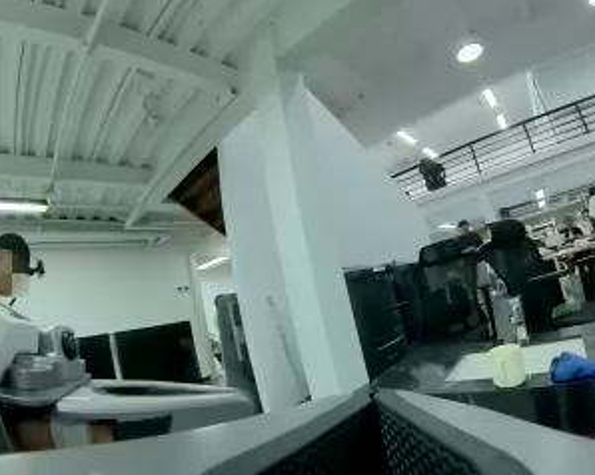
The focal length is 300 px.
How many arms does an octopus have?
Eight
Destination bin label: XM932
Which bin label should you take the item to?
XM932
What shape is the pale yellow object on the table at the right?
Roughly cylindrical
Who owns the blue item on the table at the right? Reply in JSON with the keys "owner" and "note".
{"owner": null, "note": "I can't tell who owns it from a photo."}
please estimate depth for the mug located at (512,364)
Around 0.6 meters.
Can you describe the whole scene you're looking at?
This is a tilted view of a large indoor workspace with a white ceiling, bright lights and a pale column in the middle. On the right there are dark chairs, a table with a few items on it, and people in the background below a railed upper level. On the left there is some white and grey equipment, with part of a person at the edge.
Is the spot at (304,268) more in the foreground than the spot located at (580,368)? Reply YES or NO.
NO.
